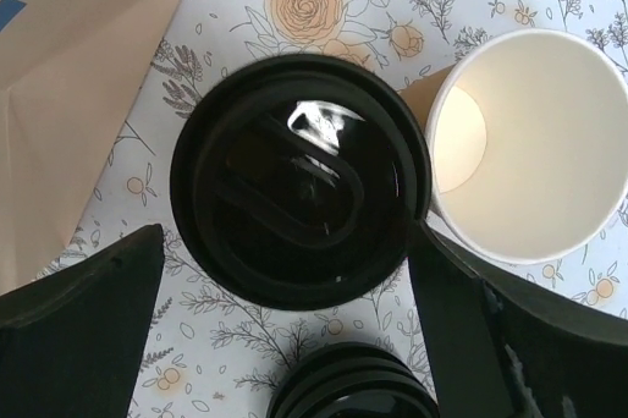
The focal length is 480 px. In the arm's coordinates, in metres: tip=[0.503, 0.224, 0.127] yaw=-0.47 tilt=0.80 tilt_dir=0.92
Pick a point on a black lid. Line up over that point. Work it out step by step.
Black lid: at (302, 169)
Where the gripper would land: (283, 233)
Offset right in the picture ≈ 0.007 m
Offset up in the picture ≈ 0.020 m
Picture right, in the arm's axes = (cos(yaw), sin(yaw)) = (cos(-0.47), sin(-0.47)) = (0.892, -0.453)
Picture up, in the arm's axes = (-sin(yaw), cos(yaw)) = (0.453, 0.892)
Move = offset right × picture right + offset up × picture up = 0.007 × (0.892, -0.453) + 0.020 × (0.453, 0.892) = (0.015, 0.015) m
Goal = tip + move = (0.503, 0.224) + (0.015, 0.015) = (0.518, 0.239) m
Distance to move = √(0.015² + 0.015²) = 0.021 m
Lined up to begin with (within 0.02 m)? 0.021 ≥ 0.02, so no
